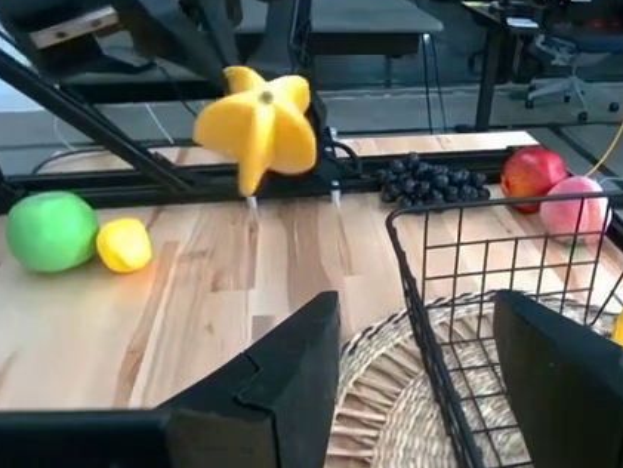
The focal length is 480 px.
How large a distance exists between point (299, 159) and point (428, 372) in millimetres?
198

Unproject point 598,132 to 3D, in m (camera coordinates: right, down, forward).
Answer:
(1.831, -0.649, 2.809)

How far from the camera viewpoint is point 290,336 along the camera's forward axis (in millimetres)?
81

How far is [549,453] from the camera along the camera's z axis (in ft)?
0.25

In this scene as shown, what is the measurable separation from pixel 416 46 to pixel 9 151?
9.125ft

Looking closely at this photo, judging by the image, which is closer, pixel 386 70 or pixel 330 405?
pixel 330 405

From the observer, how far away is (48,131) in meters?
3.20

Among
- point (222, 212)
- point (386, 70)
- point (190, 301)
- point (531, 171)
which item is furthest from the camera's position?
point (386, 70)

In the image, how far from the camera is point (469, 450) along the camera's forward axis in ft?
0.68

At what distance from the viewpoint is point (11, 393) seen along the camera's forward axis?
0.40m

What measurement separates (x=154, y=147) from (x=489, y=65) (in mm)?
2047

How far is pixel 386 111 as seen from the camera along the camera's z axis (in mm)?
3220

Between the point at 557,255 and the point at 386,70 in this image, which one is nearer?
the point at 557,255

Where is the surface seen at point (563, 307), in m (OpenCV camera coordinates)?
(0.235, 0.069, 0.419)

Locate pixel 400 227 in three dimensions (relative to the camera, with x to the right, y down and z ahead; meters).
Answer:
(0.106, -0.008, 0.554)

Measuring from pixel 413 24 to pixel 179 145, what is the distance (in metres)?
0.51

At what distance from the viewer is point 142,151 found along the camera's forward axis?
0.60 meters

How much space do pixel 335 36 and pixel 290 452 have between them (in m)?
0.93

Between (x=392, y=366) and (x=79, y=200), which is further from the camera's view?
(x=79, y=200)

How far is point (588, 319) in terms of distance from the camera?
404mm

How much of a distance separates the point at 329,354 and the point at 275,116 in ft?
0.65

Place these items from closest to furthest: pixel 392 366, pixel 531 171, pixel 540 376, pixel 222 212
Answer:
pixel 540 376 < pixel 392 366 < pixel 531 171 < pixel 222 212

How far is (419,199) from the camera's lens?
573mm
